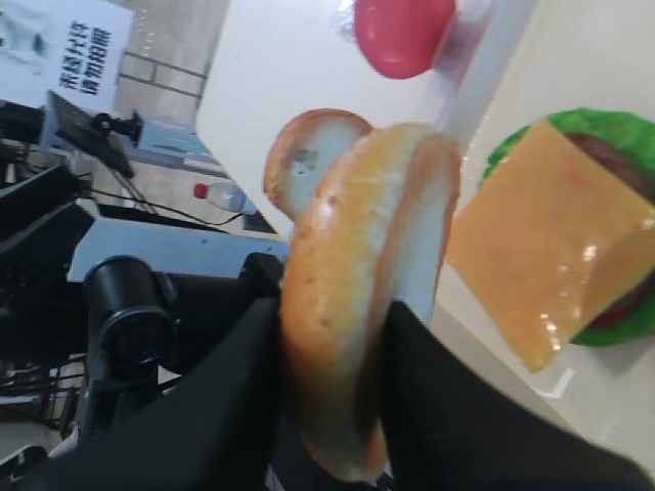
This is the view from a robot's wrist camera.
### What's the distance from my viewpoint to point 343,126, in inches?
approximately 14.0 in

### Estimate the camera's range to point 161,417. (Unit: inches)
approximately 2.8 in

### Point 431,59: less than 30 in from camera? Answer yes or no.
yes

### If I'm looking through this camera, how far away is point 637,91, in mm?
approximately 261 mm

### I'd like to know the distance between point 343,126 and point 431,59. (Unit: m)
approximately 0.074 m

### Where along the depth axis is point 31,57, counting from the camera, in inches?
approximately 92.5 in

